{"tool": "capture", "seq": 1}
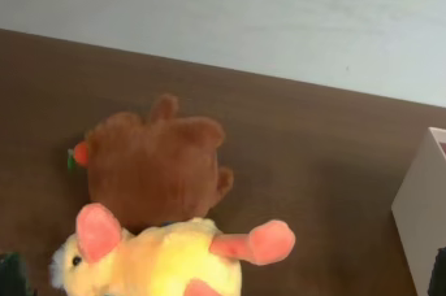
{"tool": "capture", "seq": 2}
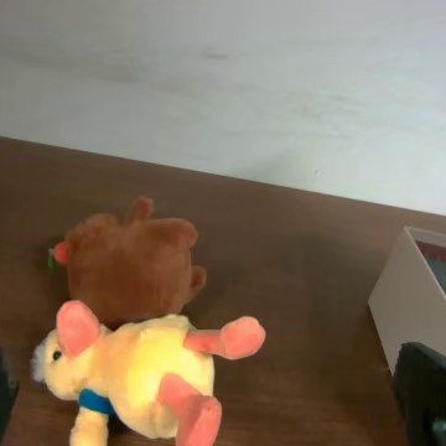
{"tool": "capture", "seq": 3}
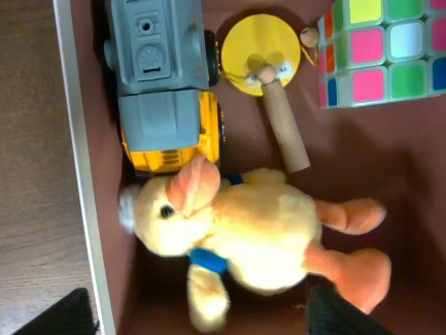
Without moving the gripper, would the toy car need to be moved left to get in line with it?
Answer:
No
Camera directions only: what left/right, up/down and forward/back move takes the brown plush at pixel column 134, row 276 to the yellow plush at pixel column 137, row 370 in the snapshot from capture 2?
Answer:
Right 1.4 cm; down 4.2 cm; back 7.1 cm
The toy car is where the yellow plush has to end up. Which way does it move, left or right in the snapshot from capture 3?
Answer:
Left
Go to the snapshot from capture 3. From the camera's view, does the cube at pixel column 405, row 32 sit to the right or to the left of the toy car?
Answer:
Right
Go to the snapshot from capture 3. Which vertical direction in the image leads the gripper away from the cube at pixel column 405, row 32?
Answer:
Down
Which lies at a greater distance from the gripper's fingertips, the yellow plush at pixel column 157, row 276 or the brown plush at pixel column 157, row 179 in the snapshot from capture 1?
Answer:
The brown plush
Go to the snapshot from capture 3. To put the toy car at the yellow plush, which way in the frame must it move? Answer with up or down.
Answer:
Down
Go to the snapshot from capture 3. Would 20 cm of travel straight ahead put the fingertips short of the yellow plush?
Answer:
No
